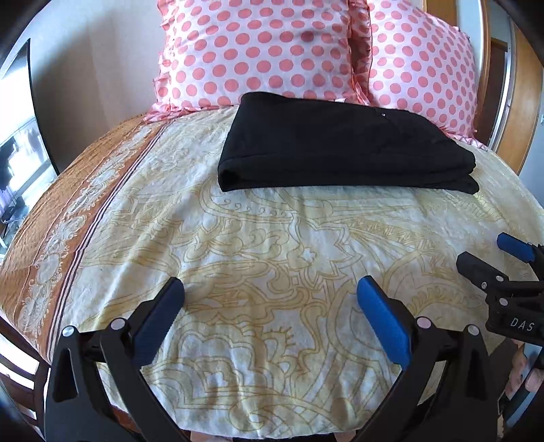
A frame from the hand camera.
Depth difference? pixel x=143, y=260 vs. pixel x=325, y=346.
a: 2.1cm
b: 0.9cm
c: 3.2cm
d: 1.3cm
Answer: c
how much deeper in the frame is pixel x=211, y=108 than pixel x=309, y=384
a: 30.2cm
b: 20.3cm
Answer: a
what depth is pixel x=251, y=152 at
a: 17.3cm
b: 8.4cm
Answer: a
